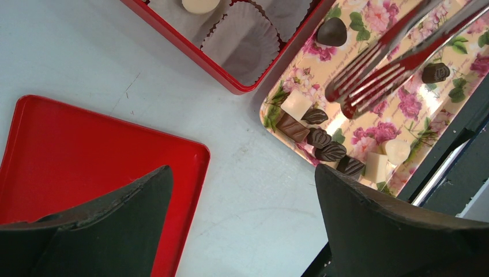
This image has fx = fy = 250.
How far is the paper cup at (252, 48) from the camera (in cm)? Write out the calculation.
Real size ≈ 6.9 cm
Edges: (219, 21), (270, 63)
Apparent size = √((270 − 219)² + (63 − 21)²) = 66 px
Distance from the camera = focal length × real size ÷ apparent size = 250 × 6.9 ÷ 66 = 26.1 cm
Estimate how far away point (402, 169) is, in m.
0.324
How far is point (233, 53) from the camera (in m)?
0.277
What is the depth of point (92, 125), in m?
0.266
